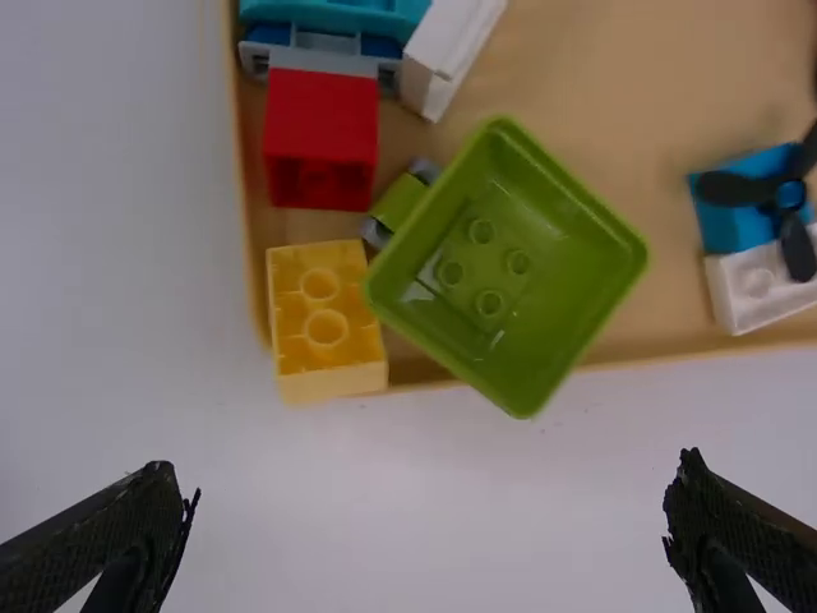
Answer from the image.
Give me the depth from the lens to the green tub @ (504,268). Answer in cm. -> 16.5 centimeters
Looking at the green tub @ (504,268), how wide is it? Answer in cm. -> 6.3 centimeters
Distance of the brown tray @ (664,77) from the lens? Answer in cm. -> 19.0 centimeters
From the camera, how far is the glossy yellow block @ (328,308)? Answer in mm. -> 153 millimeters
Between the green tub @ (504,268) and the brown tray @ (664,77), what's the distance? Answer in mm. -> 103 millimeters
